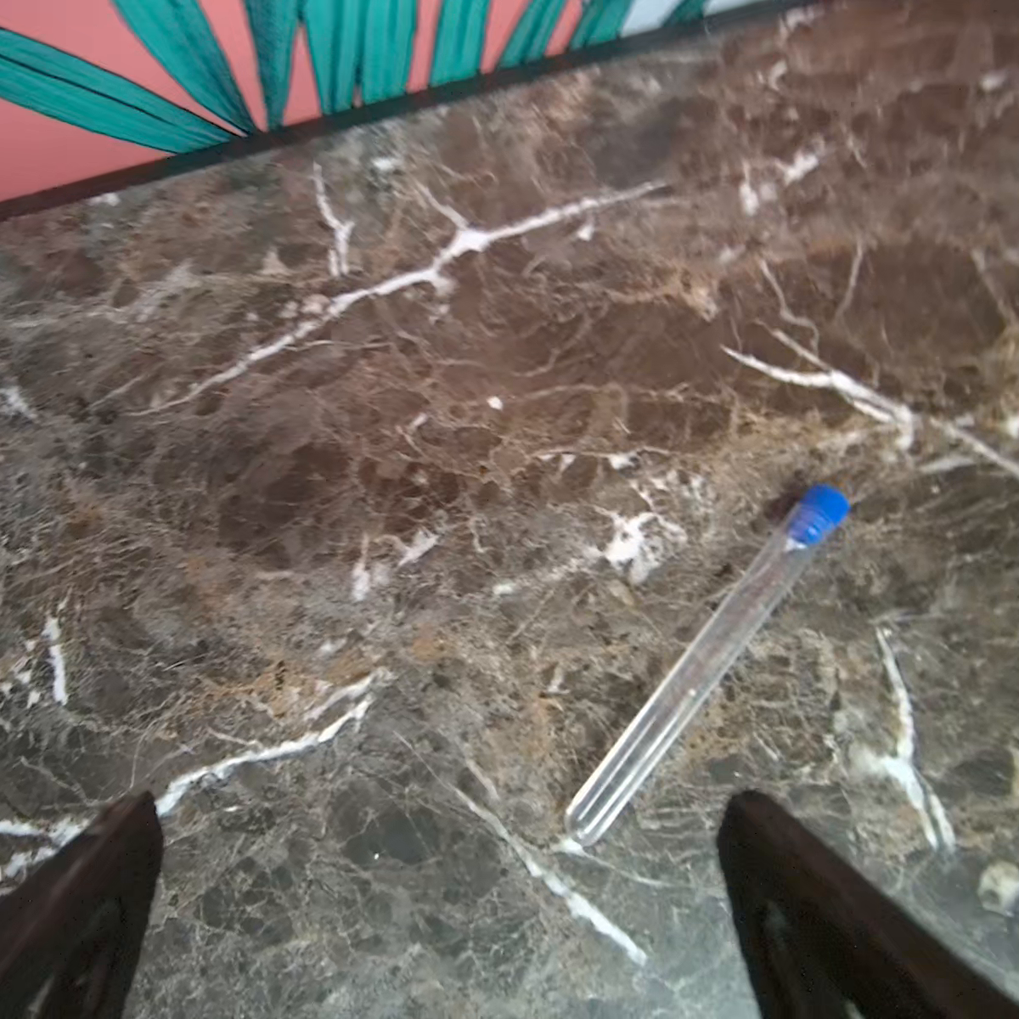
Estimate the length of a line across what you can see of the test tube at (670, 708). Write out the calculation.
Real size ≈ 16.2 cm
Opposite edges: (572, 839), (836, 490)
Apparent size = √((836 − 572)² + (839 − 490)²) = 438 px
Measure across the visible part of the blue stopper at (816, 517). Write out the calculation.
Real size ≈ 2.4 cm
Opposite edges: (799, 542), (836, 489)
Apparent size = √((836 − 799)² + (542 − 489)²) = 65 px
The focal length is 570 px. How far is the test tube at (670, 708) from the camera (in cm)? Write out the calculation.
Depth = focal length × real size ÷ apparent size = 570 × 16.2 ÷ 438 = 21.1 cm
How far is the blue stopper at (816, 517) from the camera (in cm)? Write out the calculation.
Depth = focal length × real size ÷ apparent size = 570 × 2.4 ÷ 65 = 21.0 cm
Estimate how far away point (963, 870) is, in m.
0.20
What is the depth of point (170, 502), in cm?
28.3
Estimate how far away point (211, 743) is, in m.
0.25
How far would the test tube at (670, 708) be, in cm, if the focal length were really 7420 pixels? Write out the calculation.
Depth = focal length × real size ÷ apparent size = 7420 × 16.2 ÷ 438 = 274.4 cm
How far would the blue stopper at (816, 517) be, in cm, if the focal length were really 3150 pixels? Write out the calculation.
Depth = focal length × real size ÷ apparent size = 3150 × 2.4 ÷ 65 = 116.3 cm
